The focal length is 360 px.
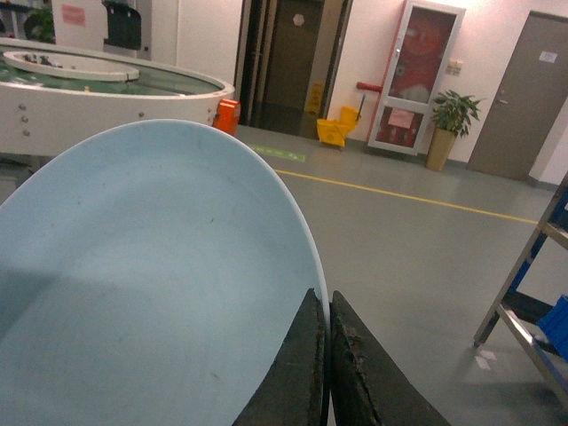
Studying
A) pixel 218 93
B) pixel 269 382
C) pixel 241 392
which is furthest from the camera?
pixel 218 93

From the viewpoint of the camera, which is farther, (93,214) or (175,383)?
(93,214)

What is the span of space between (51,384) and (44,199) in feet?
0.257

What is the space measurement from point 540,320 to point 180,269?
5.780 ft

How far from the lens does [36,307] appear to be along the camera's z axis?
15.2cm

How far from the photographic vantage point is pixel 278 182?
11.7 cm

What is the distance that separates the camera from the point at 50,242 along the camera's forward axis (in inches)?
6.30

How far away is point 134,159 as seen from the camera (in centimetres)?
15.4

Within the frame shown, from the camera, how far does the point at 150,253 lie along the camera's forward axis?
0.146m

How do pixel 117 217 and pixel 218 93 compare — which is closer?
pixel 117 217

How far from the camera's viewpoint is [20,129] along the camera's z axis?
1213mm

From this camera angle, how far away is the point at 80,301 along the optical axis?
0.148 meters

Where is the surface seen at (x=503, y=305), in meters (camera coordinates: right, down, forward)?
(0.947, 0.376, 1.555)

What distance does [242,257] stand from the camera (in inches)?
5.08

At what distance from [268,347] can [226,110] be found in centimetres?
175.9

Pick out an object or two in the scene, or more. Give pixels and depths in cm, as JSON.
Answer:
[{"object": "blue tray", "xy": [150, 285], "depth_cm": 14.0}]

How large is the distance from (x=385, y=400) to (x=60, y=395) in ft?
0.418

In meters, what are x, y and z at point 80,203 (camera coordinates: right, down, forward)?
(-0.094, -0.008, 0.161)
